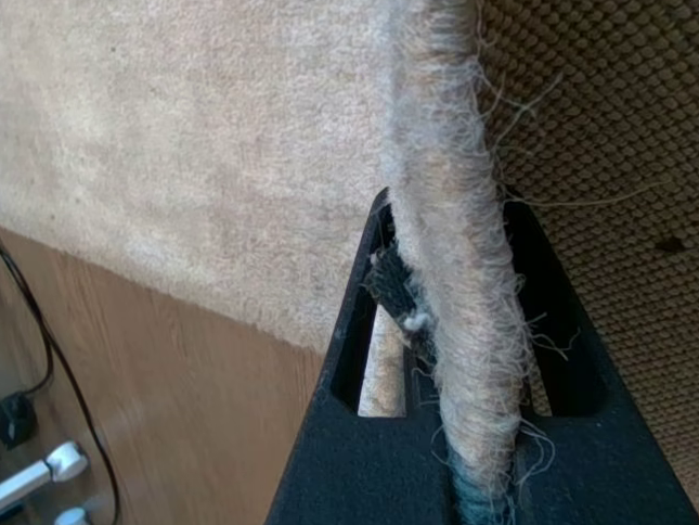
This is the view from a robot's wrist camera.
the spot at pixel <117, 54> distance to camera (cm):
53.0
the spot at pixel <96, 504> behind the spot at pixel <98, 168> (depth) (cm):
39.6
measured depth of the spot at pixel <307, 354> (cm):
50.8
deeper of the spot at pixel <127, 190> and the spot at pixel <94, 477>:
spot at pixel <94, 477>
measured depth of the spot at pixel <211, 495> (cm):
72.3
